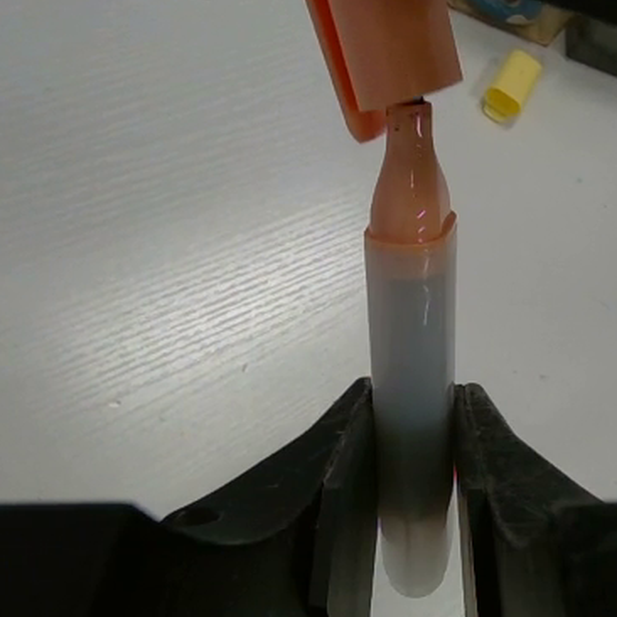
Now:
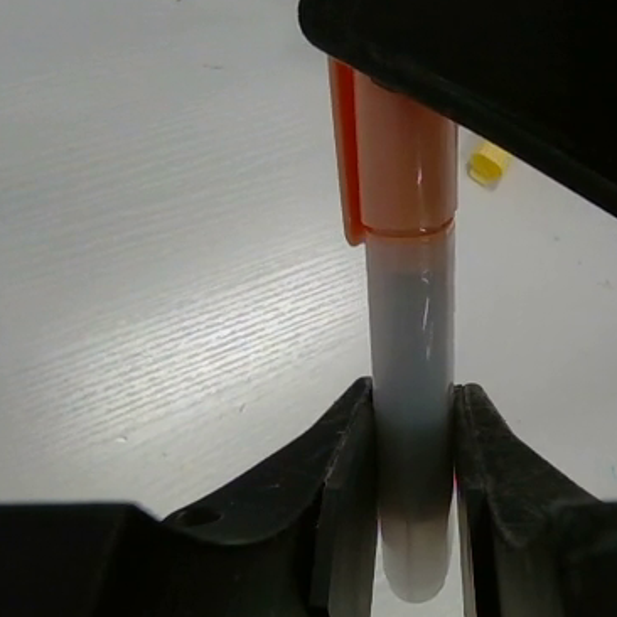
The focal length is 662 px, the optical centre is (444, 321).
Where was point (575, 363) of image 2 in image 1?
[601, 313]
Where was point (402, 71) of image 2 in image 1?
moved
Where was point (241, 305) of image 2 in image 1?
[240, 257]
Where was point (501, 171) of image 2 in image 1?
[519, 106]
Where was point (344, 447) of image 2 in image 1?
on the gripper
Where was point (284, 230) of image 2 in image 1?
[284, 174]
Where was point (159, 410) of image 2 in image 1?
[155, 371]
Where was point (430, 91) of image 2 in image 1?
moved
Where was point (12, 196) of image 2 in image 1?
out of view
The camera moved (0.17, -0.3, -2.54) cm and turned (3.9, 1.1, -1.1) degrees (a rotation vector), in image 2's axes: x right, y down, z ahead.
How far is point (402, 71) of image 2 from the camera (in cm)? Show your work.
Same point in image 1: it moved, so can't triangulate
Estimated depth ≈ 8.7 cm
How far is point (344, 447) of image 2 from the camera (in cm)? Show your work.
Same point in image 1: it moves with the camera, so can't triangulate
Estimated depth ≈ 10.1 cm
